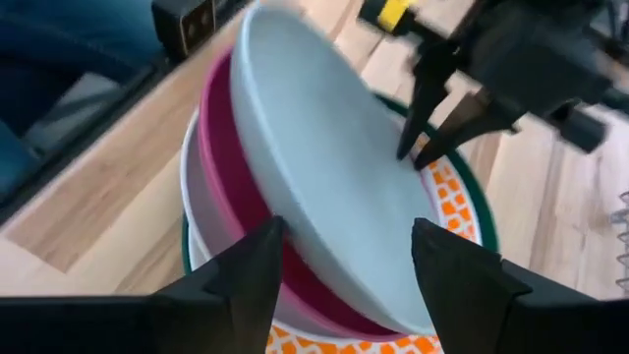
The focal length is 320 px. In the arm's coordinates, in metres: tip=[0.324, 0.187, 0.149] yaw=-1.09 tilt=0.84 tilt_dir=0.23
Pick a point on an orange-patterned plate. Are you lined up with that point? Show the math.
Orange-patterned plate: at (453, 187)
Going straight down, the gripper lands at: (277, 287)
Gap right in the picture ≈ 0.144 m
Gap up in the picture ≈ 0.085 m
Picture right, in the arm's axes = (cos(yaw), sin(yaw)) = (cos(-1.09), sin(-1.09)) = (0.462, -0.887)
Picture up, in the arm's axes = (-sin(yaw), cos(yaw)) = (0.887, 0.462)
Move = gap right · picture right + gap up · picture up = 0.144 · (0.462, -0.887) + 0.085 · (0.887, 0.462) = (0.142, -0.088) m
Goal = tip + move = (0.324, 0.187) + (0.142, -0.088) = (0.466, 0.099) m
Distance to move = √(0.142² + (-0.088)²) = 0.167 m
Lined up (within 0.02 m)? 0.167 ≥ 0.02, so no
